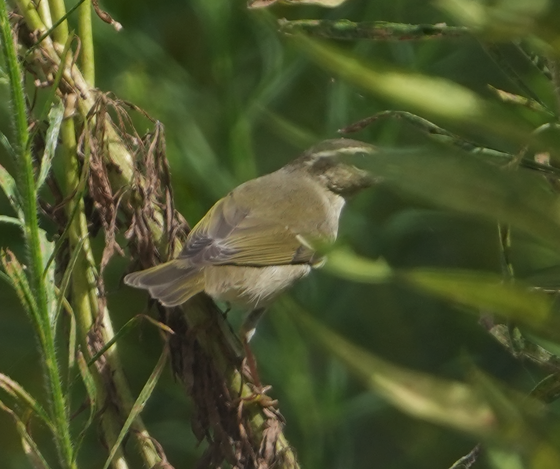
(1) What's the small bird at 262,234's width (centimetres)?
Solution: 4.1cm.
